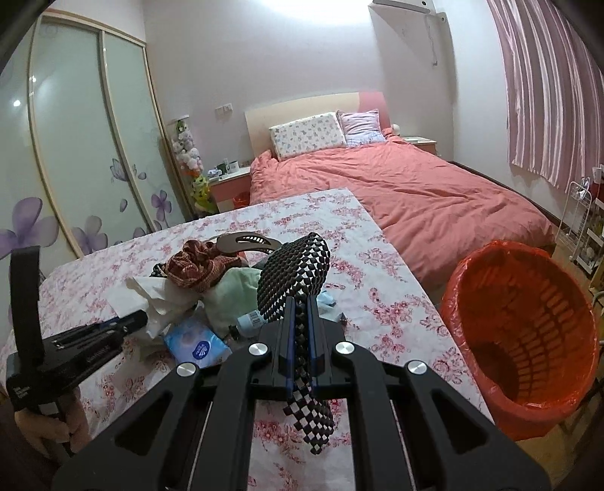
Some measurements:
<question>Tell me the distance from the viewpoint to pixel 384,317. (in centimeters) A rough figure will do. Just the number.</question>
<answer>22</answer>
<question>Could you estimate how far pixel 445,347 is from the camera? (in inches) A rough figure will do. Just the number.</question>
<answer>7</answer>
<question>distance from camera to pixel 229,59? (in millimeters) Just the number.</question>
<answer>1711</answer>
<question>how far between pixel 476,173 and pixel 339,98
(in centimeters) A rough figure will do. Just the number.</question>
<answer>195</answer>
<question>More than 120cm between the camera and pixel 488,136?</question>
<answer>Yes</answer>
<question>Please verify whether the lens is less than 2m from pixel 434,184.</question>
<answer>Yes</answer>
